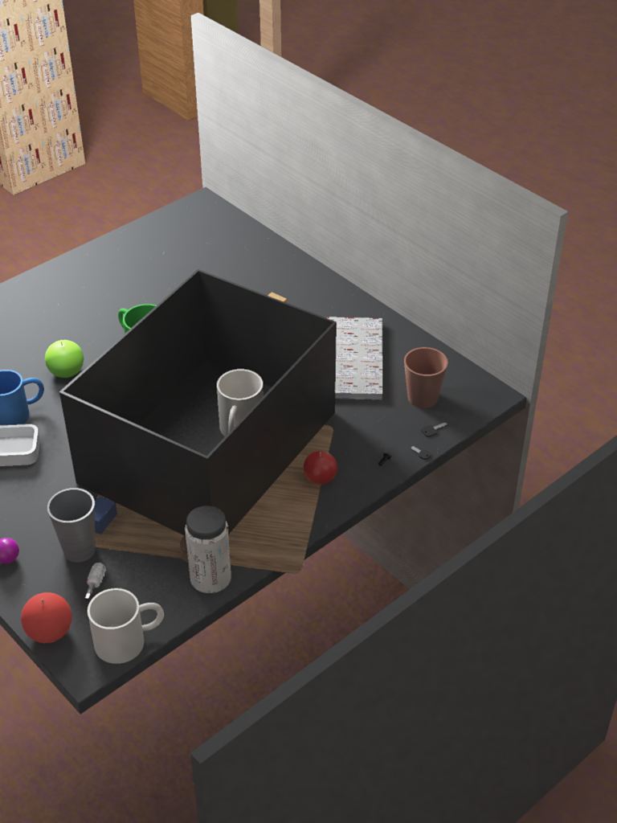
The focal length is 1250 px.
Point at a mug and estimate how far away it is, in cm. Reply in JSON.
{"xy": [116, 614], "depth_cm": 199.2}
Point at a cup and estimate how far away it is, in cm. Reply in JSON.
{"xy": [74, 522], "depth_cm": 202.2}
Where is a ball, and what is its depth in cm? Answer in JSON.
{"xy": [8, 550], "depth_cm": 207.6}
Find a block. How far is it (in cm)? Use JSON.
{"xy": [104, 513], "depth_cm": 214.0}
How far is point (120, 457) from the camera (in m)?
2.108
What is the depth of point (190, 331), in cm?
239.0
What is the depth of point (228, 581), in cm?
205.9
